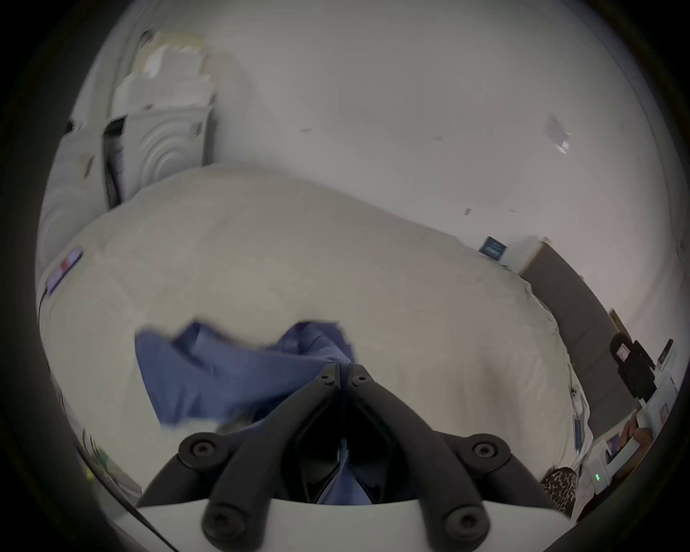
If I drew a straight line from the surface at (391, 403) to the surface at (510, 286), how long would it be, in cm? roughly 110.8 centimeters
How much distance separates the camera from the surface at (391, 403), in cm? Around 7.0 centimeters.
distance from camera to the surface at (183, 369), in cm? Its depth is about 20.2 centimeters.
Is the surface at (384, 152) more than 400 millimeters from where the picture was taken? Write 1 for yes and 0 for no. 1
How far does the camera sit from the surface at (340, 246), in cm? The surface at (340, 246) sits about 57.7 centimeters away.
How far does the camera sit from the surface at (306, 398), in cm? I'd say 7.3 centimeters.
